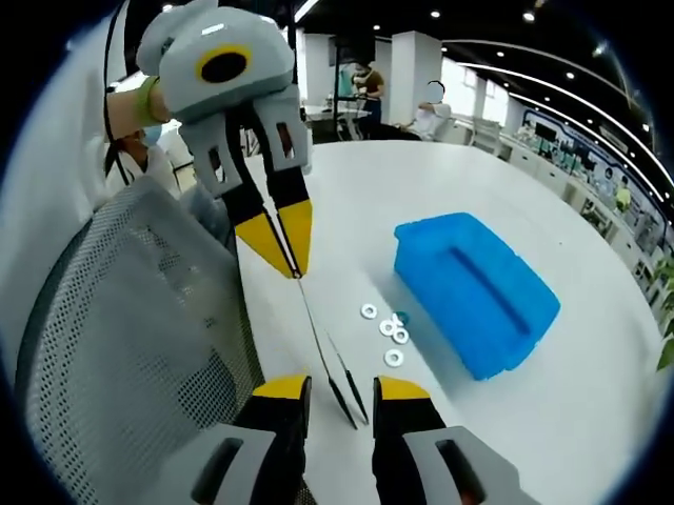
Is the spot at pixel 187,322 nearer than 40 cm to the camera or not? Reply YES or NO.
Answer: YES.
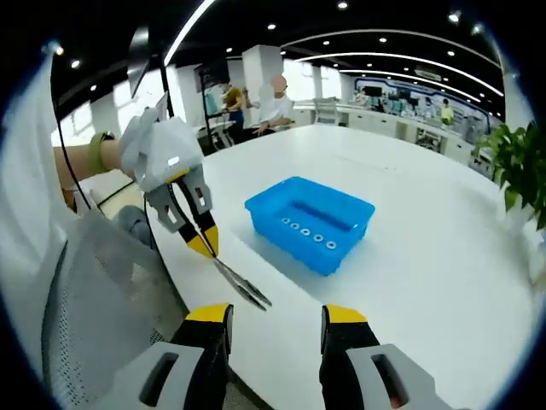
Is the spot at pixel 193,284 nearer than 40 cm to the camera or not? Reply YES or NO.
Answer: YES.
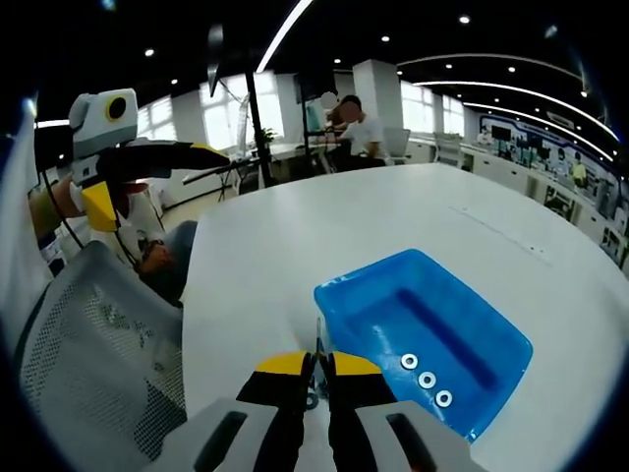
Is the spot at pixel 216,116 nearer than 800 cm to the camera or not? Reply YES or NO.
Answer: YES.
